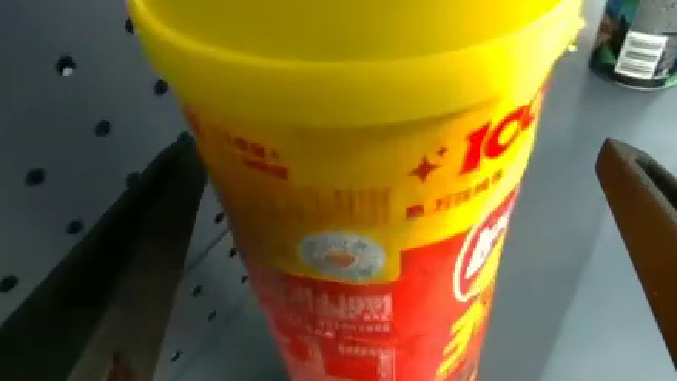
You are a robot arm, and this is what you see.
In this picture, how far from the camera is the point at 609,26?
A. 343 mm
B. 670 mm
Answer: A
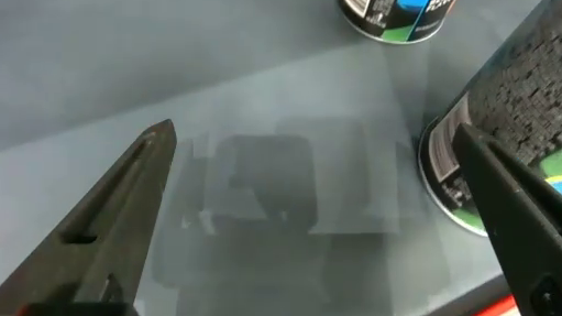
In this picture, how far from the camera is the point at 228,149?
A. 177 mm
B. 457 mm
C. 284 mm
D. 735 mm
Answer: A
